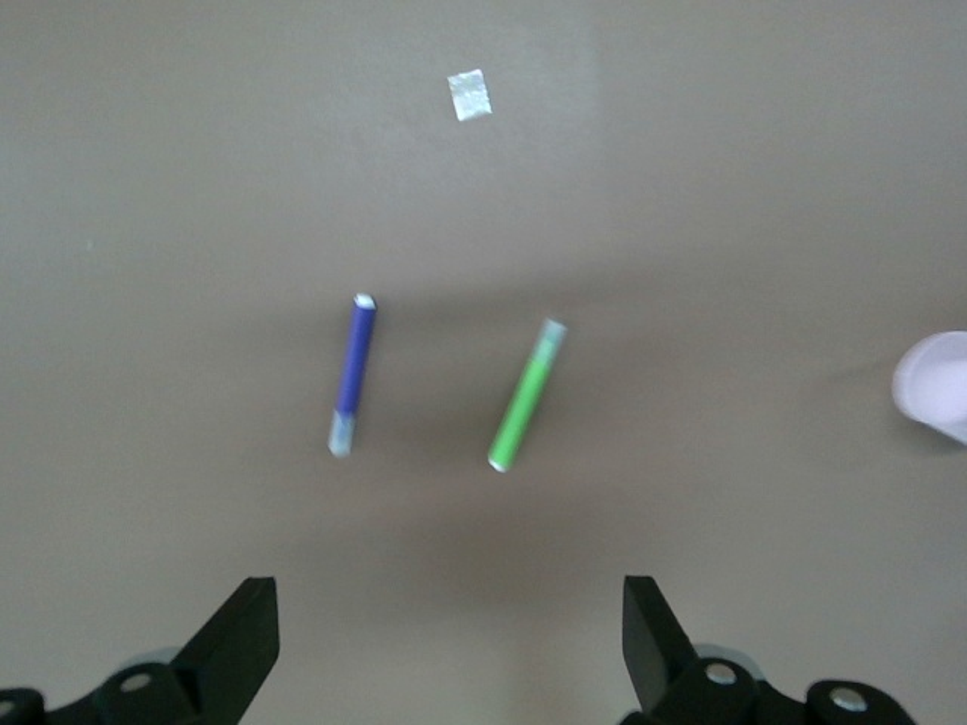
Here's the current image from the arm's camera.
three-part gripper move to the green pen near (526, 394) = 40 mm right, 15 mm up, 307 mm forward
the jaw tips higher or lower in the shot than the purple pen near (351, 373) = lower
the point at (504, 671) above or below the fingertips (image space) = below
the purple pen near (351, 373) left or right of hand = left
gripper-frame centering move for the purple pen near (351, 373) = 98 mm left, 32 mm up
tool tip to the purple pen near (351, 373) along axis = 302 mm
